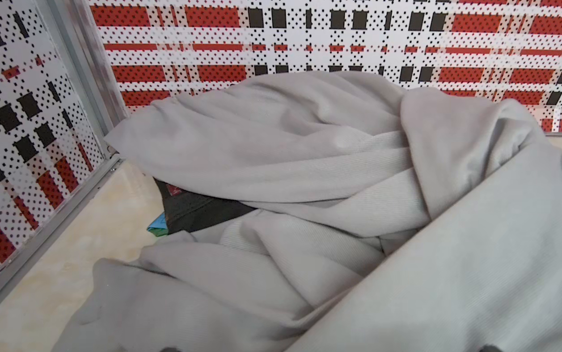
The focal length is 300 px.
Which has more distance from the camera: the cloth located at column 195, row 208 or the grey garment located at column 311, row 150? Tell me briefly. I'd go with the cloth.
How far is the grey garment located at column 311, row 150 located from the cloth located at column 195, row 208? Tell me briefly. 9.9 cm
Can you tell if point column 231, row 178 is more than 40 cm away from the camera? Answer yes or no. No.
